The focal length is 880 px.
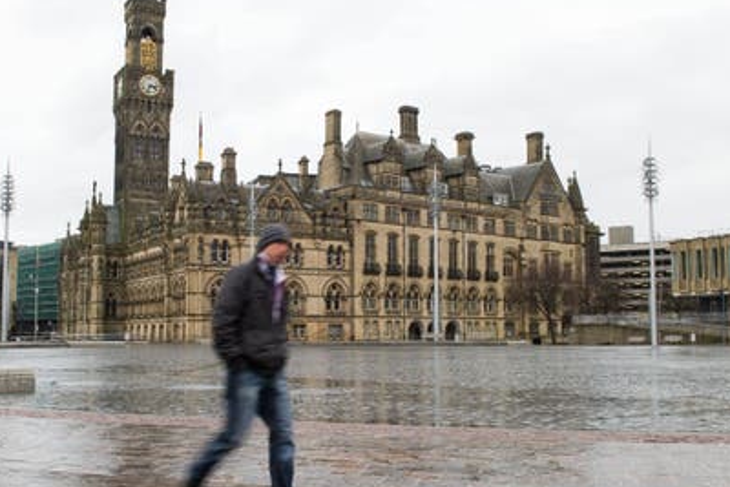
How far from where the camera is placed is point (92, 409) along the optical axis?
13.9 meters

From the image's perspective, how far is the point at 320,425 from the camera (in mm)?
11741

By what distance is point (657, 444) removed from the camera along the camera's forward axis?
1015 cm

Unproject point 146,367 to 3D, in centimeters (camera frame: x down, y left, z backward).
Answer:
(423, 742, -2968)

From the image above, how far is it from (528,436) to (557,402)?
5598mm

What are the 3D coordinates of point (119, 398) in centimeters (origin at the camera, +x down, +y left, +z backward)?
(290, 459, -1625)

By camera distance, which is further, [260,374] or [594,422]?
[594,422]

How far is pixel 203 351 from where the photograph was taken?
50.6 m

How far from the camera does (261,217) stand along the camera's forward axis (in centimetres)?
7291

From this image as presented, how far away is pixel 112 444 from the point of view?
9.71 meters

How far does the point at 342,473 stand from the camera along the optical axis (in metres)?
7.97

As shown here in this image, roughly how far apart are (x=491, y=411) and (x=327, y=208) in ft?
211

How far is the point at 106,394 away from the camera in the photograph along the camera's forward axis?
56.0 feet

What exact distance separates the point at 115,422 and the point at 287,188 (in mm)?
63321

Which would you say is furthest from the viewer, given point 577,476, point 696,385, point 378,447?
point 696,385

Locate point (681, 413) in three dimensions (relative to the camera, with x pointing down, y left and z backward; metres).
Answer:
(2.65, -4.93, -14.08)

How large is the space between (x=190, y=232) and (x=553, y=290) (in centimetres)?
3270

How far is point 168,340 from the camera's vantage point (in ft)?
240

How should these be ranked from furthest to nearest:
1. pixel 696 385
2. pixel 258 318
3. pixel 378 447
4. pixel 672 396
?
pixel 696 385
pixel 672 396
pixel 378 447
pixel 258 318

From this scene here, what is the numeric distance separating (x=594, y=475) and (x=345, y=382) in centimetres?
1378

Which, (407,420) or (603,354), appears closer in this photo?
(407,420)

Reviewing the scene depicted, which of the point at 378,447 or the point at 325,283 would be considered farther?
the point at 325,283

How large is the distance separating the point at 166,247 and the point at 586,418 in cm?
6506
